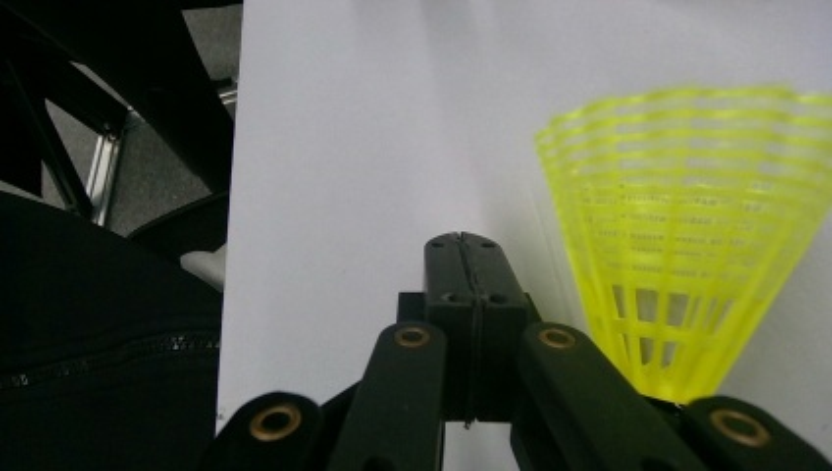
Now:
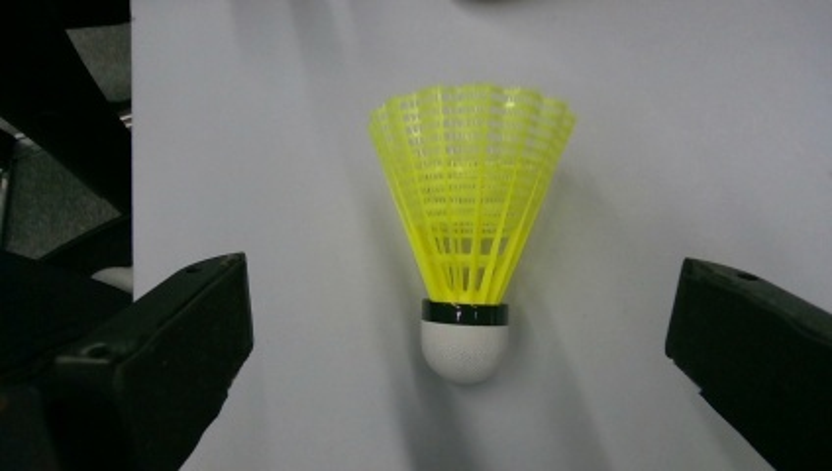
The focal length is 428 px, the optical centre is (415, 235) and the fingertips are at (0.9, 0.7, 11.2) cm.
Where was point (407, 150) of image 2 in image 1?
[609, 176]
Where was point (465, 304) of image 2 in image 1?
[664, 400]
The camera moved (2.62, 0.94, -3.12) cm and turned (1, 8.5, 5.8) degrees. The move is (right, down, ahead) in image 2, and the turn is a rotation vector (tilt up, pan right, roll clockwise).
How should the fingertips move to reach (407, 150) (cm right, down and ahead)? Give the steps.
Match in image 1: (609, 176)
Lens distortion: small
With the camera's turn undone = (609, 176) rotated by (-1, -8.5, -5.8) degrees = (530, 171)
Shift in x = 530 - 407 = 123 px
Pixels from centre = 530 - 415 = 115 px
Depth = (focal length · move right - pixels from centre · move ahead) / shift = (428 · 2.62 - 115 · (-3.12)) / 123 = (1121.36 - (-358.8)) / 123 = 1480.16 / 123 = 12.0 cm
Right of the camera = (x - centre x) · depth / focal length = (407 - 415) · 12.0 / 428 = -0.2 cm
Down from the camera = (y - centre y) · depth / focal length = (150 - 235) · 12.0 / 428 = -2.4 cm
Offset = (right, down, depth) - fingertips = (-0.2, -2.4, 12.0) - (0.9, 0.7, 11.2) = (-1.1, -3.1, 0.8) cm
Between the fingers? no
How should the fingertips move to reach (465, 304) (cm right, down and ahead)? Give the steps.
Match in image 1: (664, 400)
Lens distortion: small
With the camera's turn undone = (664, 400) rotated by (-1, -8.5, -5.8) degrees = (601, 375)
Shift in x = 601 - 465 = 136 px
Pixels from centre = 601 - 415 = 186 px
Depth = (focal length · move right - pixels from centre · move ahead) / shift = (428 · 2.62 - 186 · (-3.12)) / 136 = (1121.36 - (-580.32)) / 136 = 1701.68 / 136 = 12.5 cm
Right of the camera = (x - centre x) · depth / focal length = (465 - 415) · 12.5 / 428 = 1.5 cm
Down from the camera = (y - centre y) · depth / focal length = (304 - 235) · 12.5 / 428 = 2.0 cm
Offset = (right, down, depth) - fingertips = (1.5, 2.0, 12.5) - (0.9, 0.7, 11.2) = (0.6, 1.3, 1.3) cm
Between the fingers? maybe
